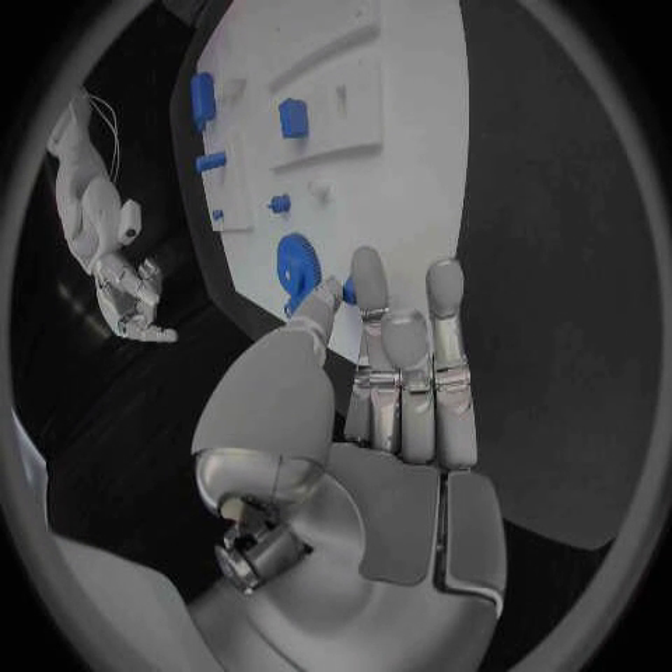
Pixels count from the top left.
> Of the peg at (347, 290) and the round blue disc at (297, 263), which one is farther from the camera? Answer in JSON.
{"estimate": "round blue disc"}
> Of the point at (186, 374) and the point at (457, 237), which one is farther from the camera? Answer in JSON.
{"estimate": "point at (186, 374)"}
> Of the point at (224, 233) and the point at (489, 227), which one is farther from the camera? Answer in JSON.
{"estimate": "point at (224, 233)"}
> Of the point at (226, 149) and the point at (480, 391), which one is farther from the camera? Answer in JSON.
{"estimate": "point at (226, 149)"}
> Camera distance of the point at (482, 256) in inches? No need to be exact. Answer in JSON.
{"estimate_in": 4}
